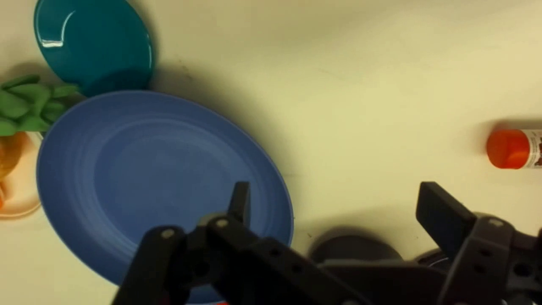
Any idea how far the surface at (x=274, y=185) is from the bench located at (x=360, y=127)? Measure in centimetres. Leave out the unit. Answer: 9.5
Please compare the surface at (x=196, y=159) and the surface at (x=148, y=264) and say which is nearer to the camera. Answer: surface at (x=148, y=264)
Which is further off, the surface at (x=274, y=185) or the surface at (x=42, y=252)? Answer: surface at (x=42, y=252)
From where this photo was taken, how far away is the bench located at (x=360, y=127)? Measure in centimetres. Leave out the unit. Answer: 27.6
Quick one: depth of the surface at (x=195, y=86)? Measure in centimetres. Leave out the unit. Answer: 27.3
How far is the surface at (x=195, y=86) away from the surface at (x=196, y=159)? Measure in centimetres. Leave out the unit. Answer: 7.4
